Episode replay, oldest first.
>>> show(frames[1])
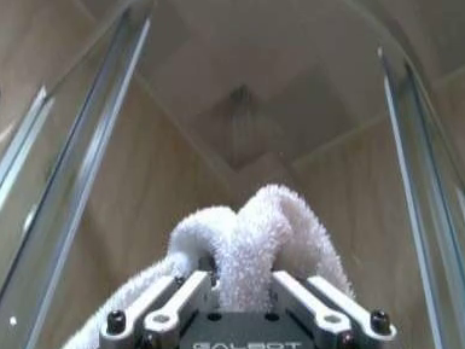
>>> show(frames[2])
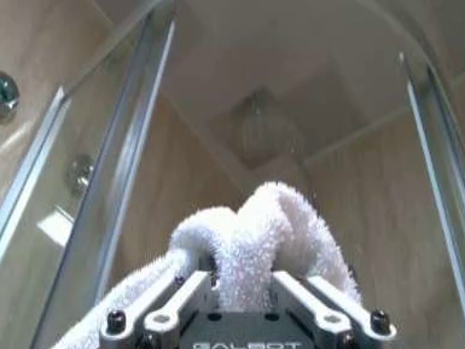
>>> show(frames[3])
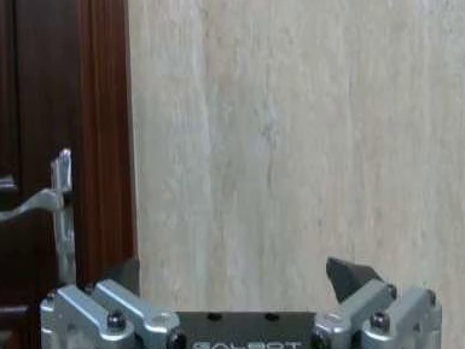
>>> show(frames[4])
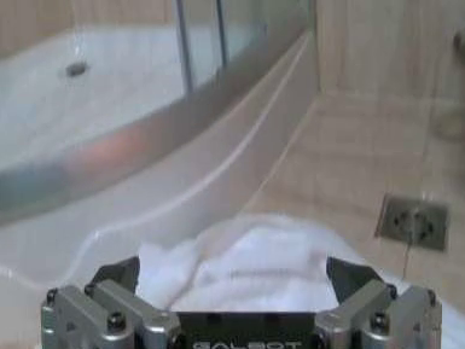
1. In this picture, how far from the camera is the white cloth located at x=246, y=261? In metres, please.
About 0.532 m
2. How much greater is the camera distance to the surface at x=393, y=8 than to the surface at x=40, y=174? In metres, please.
About 0.305 m
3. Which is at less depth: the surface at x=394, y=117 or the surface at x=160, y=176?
The surface at x=160, y=176
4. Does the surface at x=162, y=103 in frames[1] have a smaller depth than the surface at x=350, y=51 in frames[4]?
No
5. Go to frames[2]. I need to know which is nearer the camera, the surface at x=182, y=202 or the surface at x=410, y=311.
The surface at x=410, y=311
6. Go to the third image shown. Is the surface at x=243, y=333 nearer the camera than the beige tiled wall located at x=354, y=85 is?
Yes
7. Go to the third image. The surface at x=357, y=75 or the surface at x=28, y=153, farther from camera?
The surface at x=28, y=153
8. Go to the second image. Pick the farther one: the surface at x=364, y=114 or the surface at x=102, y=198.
The surface at x=364, y=114
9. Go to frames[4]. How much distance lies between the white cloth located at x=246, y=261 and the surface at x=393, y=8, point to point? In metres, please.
About 0.572 m
